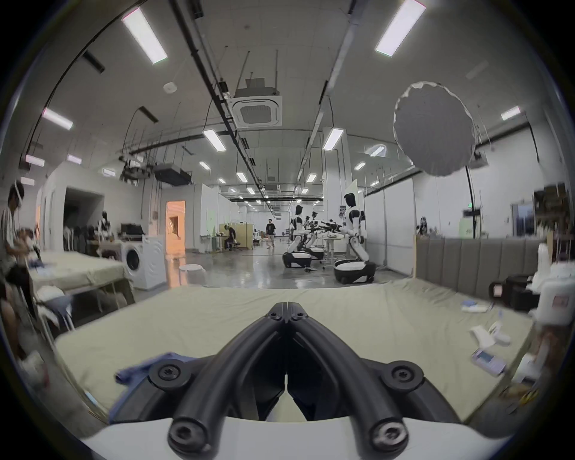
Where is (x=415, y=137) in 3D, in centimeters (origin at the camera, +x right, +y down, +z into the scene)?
(113.4, -82.4, 108.0)

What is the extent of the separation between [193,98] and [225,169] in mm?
4713

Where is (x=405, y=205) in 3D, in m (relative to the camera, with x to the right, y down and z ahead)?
(2.176, -0.463, 2.627)

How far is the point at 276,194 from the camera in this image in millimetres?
9027

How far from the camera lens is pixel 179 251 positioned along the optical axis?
267.17 inches

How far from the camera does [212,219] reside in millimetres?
7777

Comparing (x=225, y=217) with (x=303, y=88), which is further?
(x=225, y=217)

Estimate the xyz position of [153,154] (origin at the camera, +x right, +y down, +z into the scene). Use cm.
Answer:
(-600.4, -340.9, 556.7)

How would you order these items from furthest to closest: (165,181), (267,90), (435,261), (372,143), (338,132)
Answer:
(372,143) → (165,181) → (338,132) → (267,90) → (435,261)

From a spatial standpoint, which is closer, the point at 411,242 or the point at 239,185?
the point at 411,242

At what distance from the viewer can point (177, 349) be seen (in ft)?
1.351

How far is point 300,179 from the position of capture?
28.460 ft

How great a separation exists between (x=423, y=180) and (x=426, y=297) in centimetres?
935.4

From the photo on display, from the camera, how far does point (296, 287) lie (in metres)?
2.722

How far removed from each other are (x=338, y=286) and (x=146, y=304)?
2550mm

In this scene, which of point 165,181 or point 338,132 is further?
point 165,181

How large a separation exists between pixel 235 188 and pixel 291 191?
300.7cm

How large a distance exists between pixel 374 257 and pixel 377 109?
16.575 ft

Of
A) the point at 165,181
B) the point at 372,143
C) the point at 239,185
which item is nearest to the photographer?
the point at 165,181

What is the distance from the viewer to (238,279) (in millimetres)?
3275

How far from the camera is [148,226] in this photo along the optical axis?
19.239 feet

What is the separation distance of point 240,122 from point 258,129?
12.100 ft

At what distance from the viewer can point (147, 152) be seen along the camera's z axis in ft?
17.623
